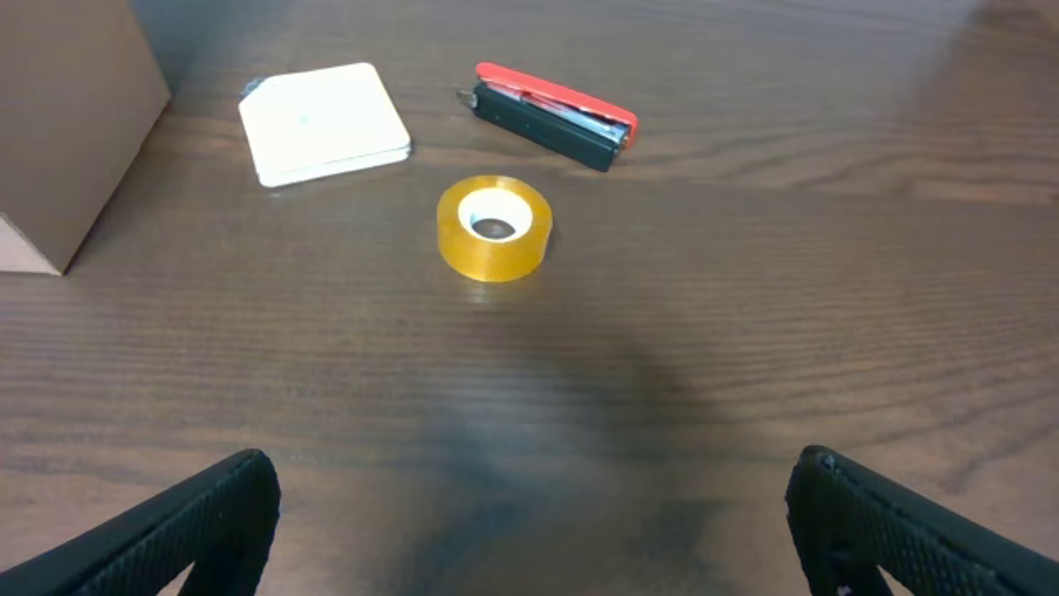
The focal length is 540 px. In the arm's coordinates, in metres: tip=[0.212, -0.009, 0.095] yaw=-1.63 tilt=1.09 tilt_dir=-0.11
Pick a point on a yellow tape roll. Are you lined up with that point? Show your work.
Yellow tape roll: at (493, 214)
Going straight down, the gripper lands at: (492, 593)
Error right in the picture ~ -0.008 m
Error up in the picture ~ 0.168 m
Picture right, in the arm's axes = (cos(yaw), sin(yaw)) = (cos(-1.63), sin(-1.63)) = (-0.059, -0.998)
Picture up, in the arm's axes = (-sin(yaw), cos(yaw)) = (0.998, -0.059)
Move = error right * picture right + error up * picture up = -0.008 * (-0.059, -0.998) + 0.168 * (0.998, -0.059) = (0.168, -0.002) m
Target = tip + move = (0.212, -0.009) + (0.168, -0.002) = (0.380, -0.011) m
Length of the move = sqrt(0.168**2 + (-0.002)**2) = 0.168 m
Lined up (within 0.02 m)? 0.168 >= 0.02, so no
